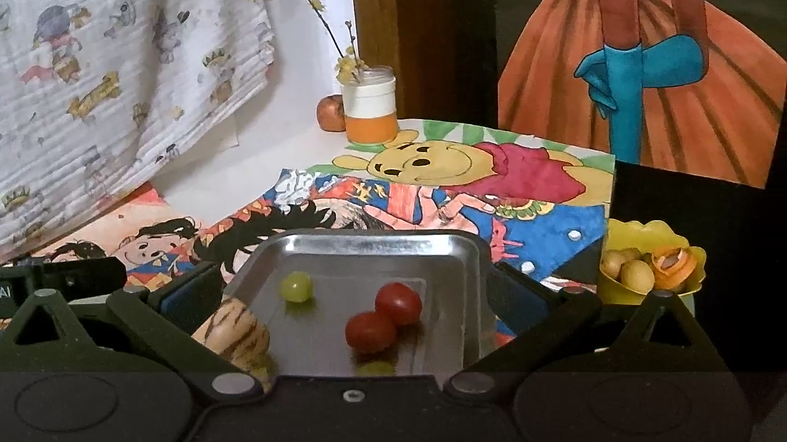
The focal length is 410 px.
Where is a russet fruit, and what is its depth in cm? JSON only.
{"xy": [330, 113], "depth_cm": 66.4}
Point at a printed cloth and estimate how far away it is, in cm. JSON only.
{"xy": [76, 9], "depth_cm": 34.0}
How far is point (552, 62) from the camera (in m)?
0.689
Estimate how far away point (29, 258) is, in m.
0.354
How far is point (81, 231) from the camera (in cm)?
40.6
